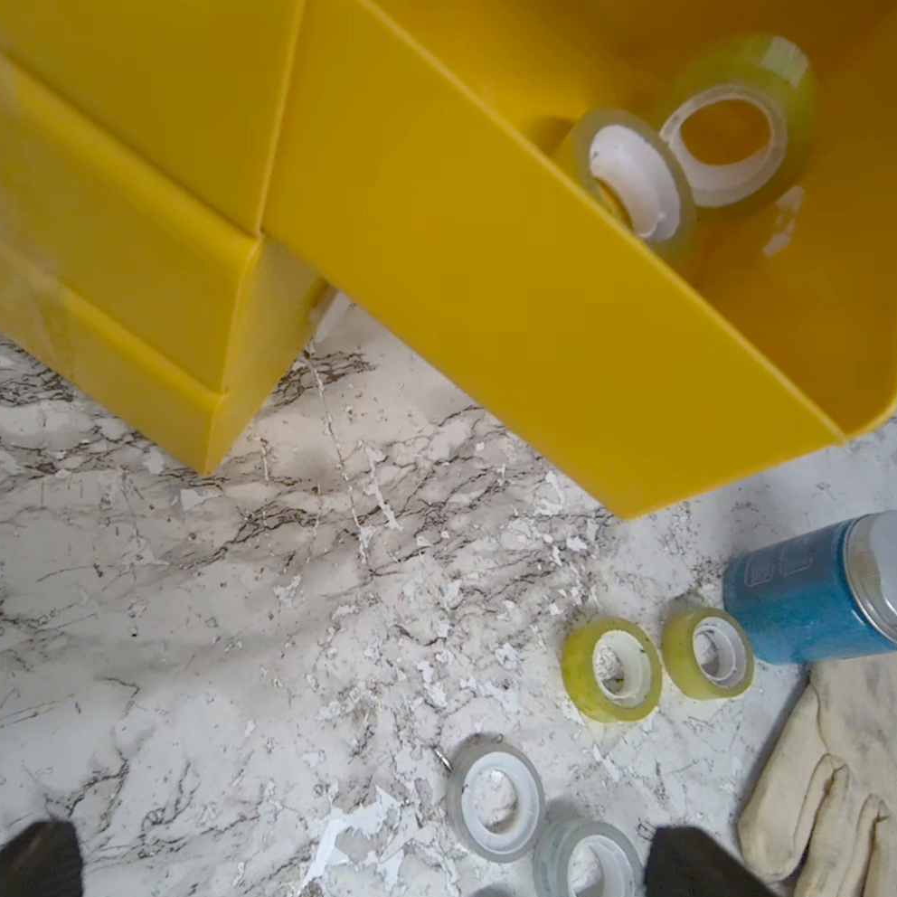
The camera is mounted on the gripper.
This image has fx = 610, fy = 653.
In order to align with the cream glove seen at (869, 797), should the arm translate left or right? Answer: Right.
What side-to-side motion aligns the claw with the yellow-green tape roll seen at (609, 646) in metres? Answer: 0.132 meters to the right.
By how much, and which way, is the blue tin seen at (851, 590) off to the side of the gripper in metres? Answer: 0.235 meters to the right.
Advance the TCP 0.077 meters along its approach direction: would it remain short of the cream glove seen at (869, 797)? (Y/N) Answer: Y.
Can you tell how far the yellow-green tape roll seen at (609, 646) is from the camera in metres? Answer: 0.323 meters.
